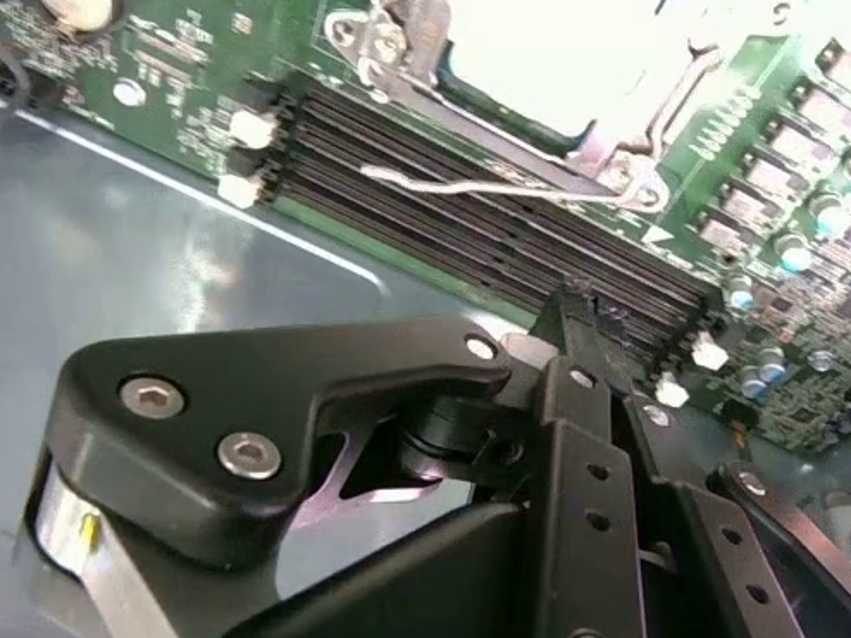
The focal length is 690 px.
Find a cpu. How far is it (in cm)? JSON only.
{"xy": [543, 28], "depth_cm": 16.3}
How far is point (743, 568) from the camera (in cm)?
8.6
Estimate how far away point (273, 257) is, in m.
0.207
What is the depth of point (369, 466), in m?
0.106
